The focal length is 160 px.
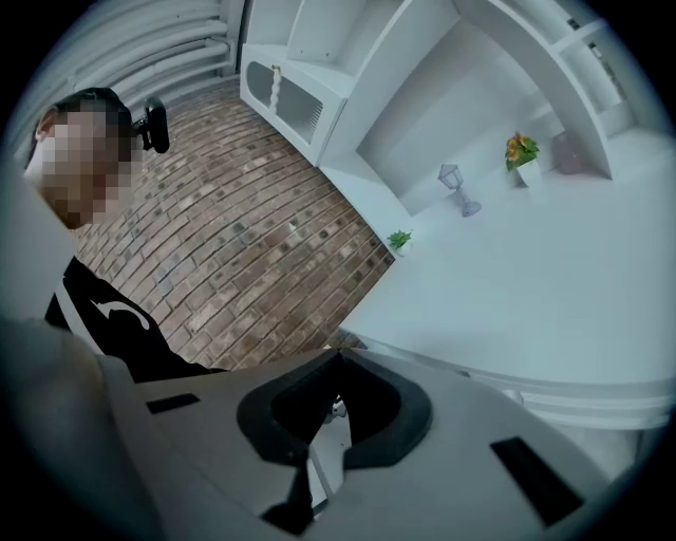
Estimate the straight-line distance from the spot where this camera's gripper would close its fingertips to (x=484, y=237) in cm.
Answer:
42.8

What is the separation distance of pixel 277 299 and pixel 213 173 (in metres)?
0.62

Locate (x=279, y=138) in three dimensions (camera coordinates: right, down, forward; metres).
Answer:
(-0.321, -0.694, 0.685)

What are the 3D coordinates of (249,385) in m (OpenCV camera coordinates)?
(-0.039, 0.050, 0.054)

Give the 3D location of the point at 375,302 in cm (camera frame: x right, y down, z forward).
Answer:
(10.8, 10.2, 46.6)

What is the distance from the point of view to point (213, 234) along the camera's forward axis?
50.4 centimetres

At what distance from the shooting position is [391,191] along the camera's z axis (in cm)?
70.7

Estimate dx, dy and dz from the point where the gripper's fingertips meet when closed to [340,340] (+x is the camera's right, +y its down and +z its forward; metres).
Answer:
(0.011, 0.242, 0.514)

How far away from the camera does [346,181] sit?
613 millimetres

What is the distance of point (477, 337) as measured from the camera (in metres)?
0.16

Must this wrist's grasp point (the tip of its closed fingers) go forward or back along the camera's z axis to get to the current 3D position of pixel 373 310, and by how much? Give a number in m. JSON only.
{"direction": "forward", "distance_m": 0.332}

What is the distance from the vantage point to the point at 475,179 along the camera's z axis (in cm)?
43.7

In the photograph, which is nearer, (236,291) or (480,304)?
(480,304)

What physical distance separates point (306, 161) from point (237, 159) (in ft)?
1.12

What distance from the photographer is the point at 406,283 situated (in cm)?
42.7

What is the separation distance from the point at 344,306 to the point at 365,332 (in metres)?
0.29

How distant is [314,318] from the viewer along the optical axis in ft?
1.96

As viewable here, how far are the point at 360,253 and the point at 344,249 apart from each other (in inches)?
3.22

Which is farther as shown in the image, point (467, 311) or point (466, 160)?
point (466, 160)

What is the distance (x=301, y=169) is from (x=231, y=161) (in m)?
0.34

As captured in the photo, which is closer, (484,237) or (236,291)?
(484,237)

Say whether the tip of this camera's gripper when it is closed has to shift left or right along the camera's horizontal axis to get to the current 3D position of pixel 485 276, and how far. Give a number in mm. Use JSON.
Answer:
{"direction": "right", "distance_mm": 266}

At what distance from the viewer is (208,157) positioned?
52.5cm

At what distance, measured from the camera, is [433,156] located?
1.657ft

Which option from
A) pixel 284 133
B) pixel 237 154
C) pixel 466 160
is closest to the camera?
pixel 466 160

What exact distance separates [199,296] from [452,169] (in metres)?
0.95

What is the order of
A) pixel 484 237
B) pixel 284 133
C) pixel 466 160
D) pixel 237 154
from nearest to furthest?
pixel 484 237, pixel 466 160, pixel 284 133, pixel 237 154
